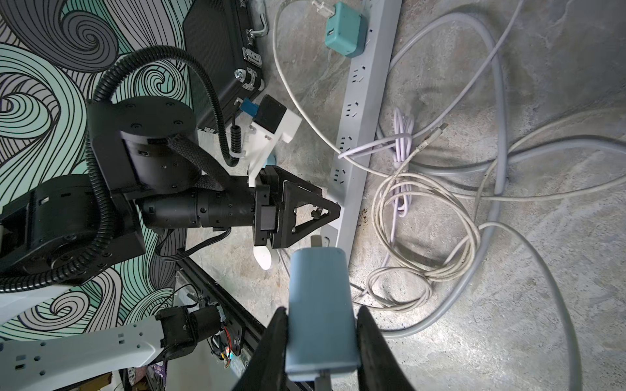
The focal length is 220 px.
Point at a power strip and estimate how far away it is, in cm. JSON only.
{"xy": [368, 86], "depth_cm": 28.3}
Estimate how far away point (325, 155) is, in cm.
35.6
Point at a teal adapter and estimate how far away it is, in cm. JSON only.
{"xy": [346, 25], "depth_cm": 26.0}
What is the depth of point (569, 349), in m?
0.194
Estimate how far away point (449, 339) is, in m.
0.249
